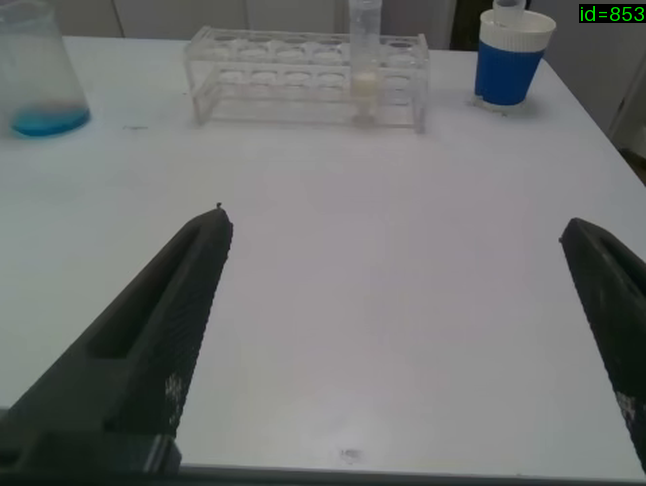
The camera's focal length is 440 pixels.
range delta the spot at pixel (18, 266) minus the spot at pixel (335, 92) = -13.9 cm
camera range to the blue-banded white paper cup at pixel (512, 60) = 44.1 cm
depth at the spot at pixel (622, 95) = 138.2 cm
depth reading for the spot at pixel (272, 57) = 45.2 cm
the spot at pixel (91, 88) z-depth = 54.2 cm
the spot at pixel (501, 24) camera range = 44.2 cm
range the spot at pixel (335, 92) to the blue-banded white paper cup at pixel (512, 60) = 18.7 cm
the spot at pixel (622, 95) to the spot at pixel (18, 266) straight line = 169.5 cm
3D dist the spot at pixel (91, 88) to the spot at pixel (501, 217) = 49.0 cm
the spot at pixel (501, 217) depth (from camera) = 34.6 cm
